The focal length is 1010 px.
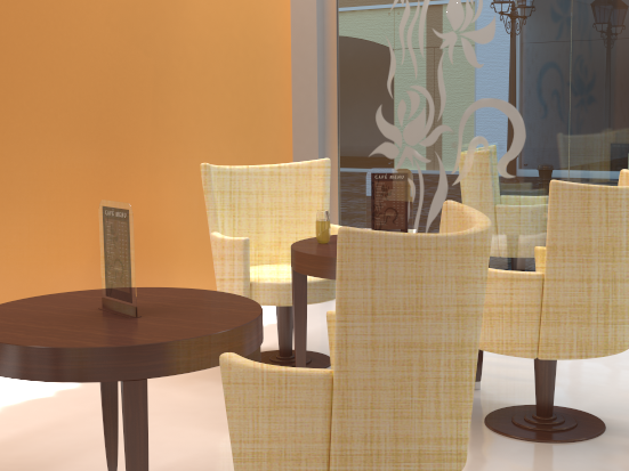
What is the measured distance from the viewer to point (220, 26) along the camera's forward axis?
19.6 feet

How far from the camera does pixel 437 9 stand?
20.1ft

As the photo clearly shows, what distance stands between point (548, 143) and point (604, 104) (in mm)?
386

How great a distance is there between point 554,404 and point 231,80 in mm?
2850

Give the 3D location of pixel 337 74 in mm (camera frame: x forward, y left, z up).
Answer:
(6541, -148, 1040)

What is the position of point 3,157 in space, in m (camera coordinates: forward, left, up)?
(4.69, 1.44, 0.36)

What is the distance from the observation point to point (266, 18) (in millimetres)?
6361

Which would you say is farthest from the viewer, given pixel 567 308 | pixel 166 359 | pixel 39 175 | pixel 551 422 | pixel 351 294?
pixel 39 175

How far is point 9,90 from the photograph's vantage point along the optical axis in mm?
4692

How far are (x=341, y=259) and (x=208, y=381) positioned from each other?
2.67 meters

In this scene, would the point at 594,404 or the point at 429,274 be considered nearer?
the point at 429,274

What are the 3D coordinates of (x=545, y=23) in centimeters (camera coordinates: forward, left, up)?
(577, -131, 121)

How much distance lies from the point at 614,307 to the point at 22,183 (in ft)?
9.02

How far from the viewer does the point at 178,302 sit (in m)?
3.18

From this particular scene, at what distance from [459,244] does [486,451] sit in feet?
5.38

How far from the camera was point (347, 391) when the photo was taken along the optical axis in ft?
7.67

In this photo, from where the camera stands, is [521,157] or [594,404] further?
[521,157]

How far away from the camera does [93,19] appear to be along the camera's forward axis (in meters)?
5.11

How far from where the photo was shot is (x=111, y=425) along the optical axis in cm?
345

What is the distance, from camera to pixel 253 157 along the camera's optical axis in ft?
20.8

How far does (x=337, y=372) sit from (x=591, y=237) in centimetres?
163

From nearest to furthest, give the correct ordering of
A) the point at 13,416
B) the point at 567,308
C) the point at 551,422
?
the point at 567,308 → the point at 551,422 → the point at 13,416
